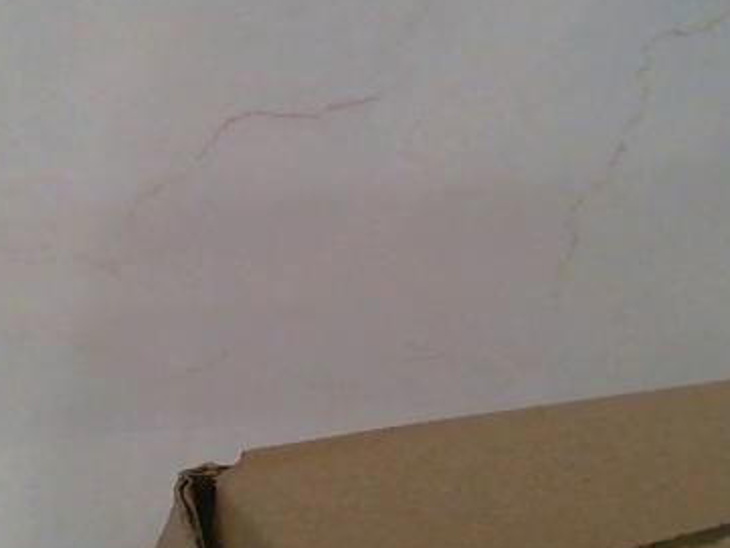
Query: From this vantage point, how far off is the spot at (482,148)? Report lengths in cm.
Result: 37.0 cm
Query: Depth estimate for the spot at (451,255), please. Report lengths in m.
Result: 0.338 m
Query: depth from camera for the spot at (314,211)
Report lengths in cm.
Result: 32.5 cm
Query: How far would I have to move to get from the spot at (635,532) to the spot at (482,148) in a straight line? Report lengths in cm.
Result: 28.5 cm
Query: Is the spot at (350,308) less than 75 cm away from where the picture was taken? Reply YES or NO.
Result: YES
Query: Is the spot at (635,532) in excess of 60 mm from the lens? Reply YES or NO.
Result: YES
